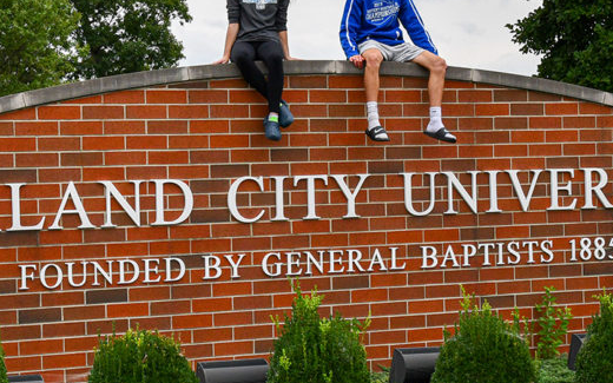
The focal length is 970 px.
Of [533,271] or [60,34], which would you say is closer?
[533,271]

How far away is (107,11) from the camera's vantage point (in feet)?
89.3

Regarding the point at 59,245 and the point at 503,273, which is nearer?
the point at 59,245

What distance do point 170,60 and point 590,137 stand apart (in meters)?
19.6

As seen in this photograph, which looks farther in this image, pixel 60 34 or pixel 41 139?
pixel 60 34

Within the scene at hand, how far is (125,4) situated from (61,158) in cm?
2067

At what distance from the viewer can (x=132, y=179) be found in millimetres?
7721

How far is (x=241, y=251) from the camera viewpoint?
8073 mm

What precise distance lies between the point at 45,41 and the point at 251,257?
40.9 ft

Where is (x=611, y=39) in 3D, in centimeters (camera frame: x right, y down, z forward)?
(505, -256, 1689)

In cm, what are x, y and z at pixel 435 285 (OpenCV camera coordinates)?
(113, 83, 883)

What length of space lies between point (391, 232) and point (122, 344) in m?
3.94

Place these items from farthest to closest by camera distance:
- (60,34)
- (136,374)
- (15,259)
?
1. (60,34)
2. (15,259)
3. (136,374)

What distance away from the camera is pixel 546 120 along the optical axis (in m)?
9.25

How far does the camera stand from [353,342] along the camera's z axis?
561 centimetres

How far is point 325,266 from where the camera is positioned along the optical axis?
8374 mm

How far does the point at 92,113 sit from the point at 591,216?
4794 millimetres

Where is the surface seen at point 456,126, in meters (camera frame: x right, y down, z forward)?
(1.33, -0.59, 8.90)

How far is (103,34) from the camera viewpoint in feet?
88.7

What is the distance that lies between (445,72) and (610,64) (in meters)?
9.33

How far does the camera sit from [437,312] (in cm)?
884

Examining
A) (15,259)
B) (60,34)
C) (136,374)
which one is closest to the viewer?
(136,374)

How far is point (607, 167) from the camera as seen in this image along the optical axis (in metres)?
9.51
